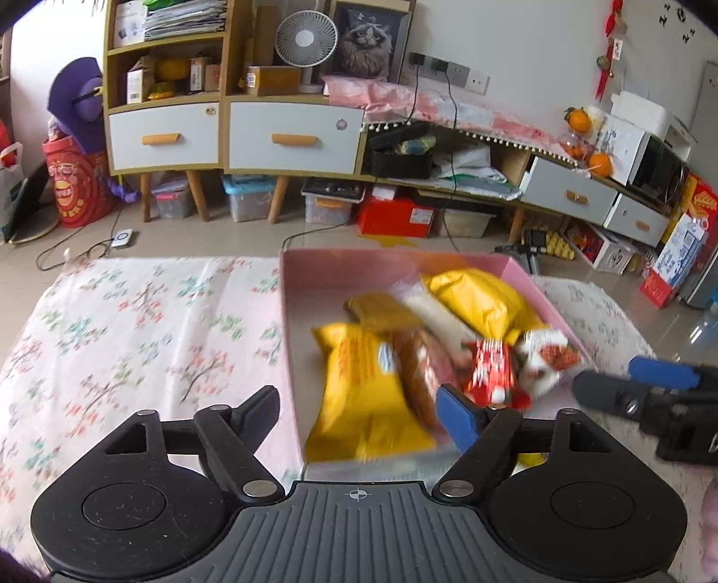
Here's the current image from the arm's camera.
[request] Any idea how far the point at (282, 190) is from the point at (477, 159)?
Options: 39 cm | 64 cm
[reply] 64 cm
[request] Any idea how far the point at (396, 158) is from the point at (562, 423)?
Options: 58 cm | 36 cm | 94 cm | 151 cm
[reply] 94 cm
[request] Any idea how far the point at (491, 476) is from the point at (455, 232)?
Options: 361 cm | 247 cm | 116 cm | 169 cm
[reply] 116 cm
